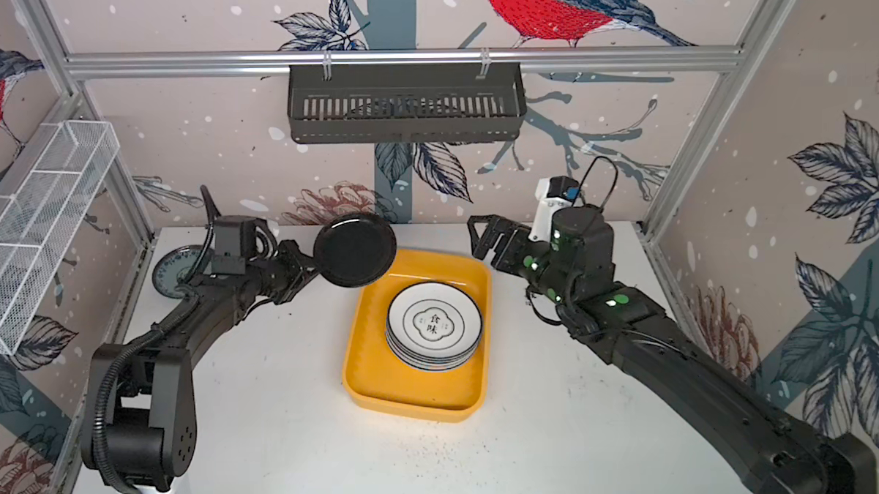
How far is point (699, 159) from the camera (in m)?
1.092
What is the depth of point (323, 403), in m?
0.961
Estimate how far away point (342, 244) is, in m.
0.955
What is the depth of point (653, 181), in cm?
118.0
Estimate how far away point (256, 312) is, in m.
0.805
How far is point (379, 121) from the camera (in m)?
1.063
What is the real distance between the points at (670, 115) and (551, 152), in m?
0.229
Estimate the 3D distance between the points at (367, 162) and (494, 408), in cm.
56.6
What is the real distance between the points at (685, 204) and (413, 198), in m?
0.594
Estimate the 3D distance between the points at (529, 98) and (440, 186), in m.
0.262
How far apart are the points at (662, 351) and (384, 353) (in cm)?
55.1
